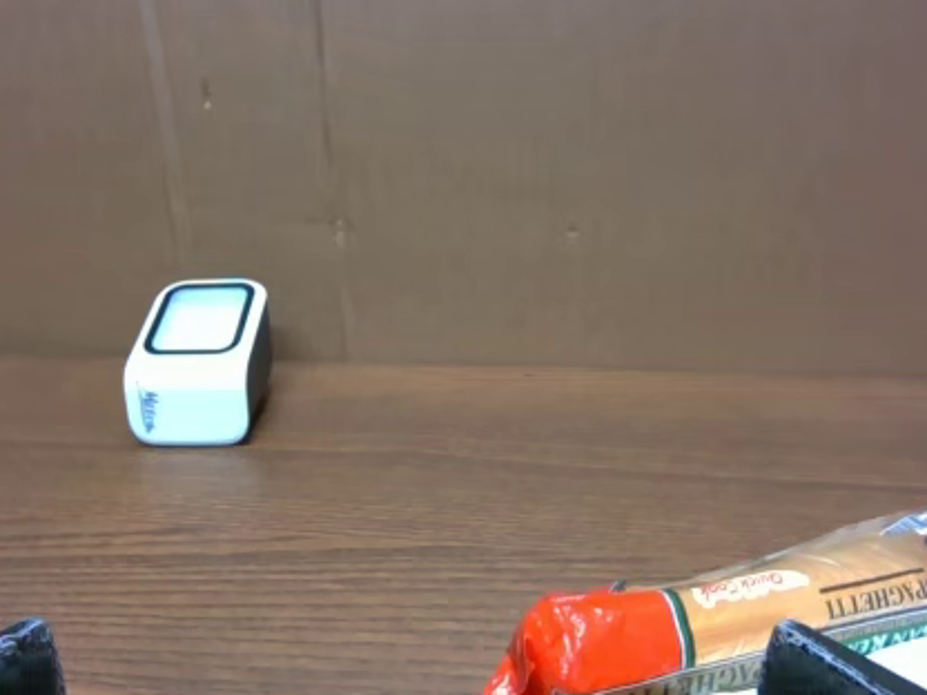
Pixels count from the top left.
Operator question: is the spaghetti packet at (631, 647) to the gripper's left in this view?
Nope.
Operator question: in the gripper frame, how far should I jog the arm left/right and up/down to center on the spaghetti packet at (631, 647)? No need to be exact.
It's 8 cm right and 12 cm down.
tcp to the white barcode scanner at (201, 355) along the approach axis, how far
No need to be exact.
41 cm.
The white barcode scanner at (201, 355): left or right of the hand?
Left, I think.
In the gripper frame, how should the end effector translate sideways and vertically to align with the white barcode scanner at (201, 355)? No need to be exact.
Move 15 cm left and 12 cm down.
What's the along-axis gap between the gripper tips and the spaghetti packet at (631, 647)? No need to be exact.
13 cm in the pointing direction.
